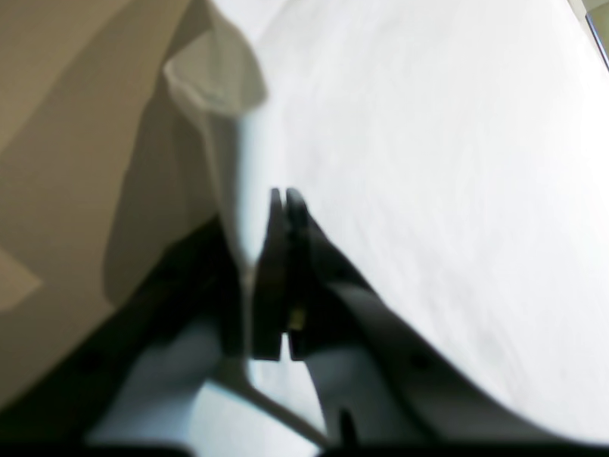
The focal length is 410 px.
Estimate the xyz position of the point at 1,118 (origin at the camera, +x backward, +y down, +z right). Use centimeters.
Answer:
(-8.5, -2.5, -6.7)

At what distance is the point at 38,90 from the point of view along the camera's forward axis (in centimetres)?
9.1

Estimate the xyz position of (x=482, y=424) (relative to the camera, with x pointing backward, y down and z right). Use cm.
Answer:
(-5.6, 2.5, 2.3)

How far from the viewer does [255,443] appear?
0.359 feet

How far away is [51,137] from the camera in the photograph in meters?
0.091

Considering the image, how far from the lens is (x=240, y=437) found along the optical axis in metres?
0.107

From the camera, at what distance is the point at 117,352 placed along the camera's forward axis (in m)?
0.061

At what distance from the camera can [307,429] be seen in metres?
0.122

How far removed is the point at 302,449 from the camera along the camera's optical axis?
12.0cm

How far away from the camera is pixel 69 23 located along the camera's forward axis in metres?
0.099

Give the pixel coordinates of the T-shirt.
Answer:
[452, 179]
